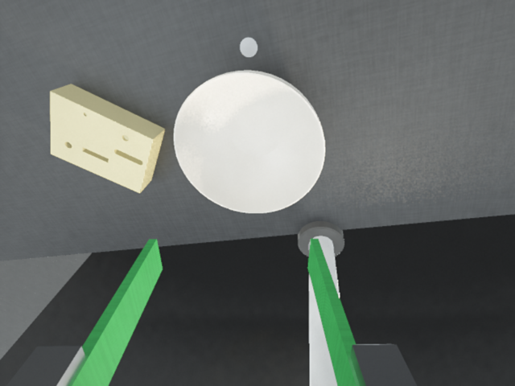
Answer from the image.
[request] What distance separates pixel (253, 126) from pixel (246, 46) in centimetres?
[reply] Around 11.5 centimetres
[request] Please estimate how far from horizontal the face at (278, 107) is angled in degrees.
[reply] Around 28 degrees
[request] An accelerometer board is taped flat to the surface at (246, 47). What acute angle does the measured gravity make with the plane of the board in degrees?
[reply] Around 90 degrees
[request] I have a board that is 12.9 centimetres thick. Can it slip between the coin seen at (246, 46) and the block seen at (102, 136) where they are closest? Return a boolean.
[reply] True
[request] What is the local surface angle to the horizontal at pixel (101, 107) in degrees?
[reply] Around 90 degrees
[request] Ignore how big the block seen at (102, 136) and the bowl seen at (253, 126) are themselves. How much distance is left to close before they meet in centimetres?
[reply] Around 5.6 centimetres
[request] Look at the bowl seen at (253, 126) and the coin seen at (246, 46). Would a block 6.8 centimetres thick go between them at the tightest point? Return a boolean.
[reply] False
